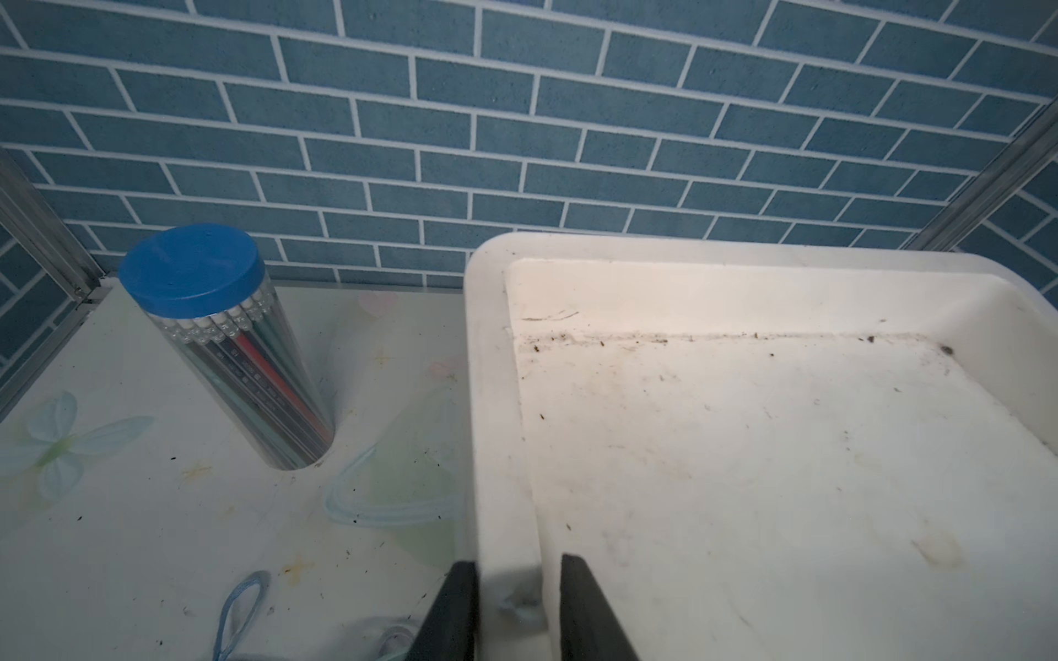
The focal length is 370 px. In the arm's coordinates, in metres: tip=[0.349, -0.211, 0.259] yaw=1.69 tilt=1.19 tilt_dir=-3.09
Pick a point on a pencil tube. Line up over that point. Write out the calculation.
Pencil tube: at (228, 343)
Where the gripper would land: (517, 564)
Offset right in the image ≈ -0.168 m
Offset up in the image ≈ 0.133 m
Image right, in the arm's axes = (cos(yaw), sin(yaw)) = (cos(1.69), sin(1.69)) = (-0.119, 0.993)
Image up, in the arm's axes = (-sin(yaw), cos(yaw)) = (-0.993, -0.119)
Move = offset right · image right + offset up · image up = -0.168 · (-0.119, 0.993) + 0.133 · (-0.993, -0.119) = (-0.112, -0.183) m
Target = tip + move = (0.349, -0.211) + (-0.112, -0.183) = (0.237, -0.394) m
Length of the move = √((-0.112)² + (-0.183)²) = 0.215 m
Already lined up (within 0.02 m)? 0.215 ≥ 0.02, so no
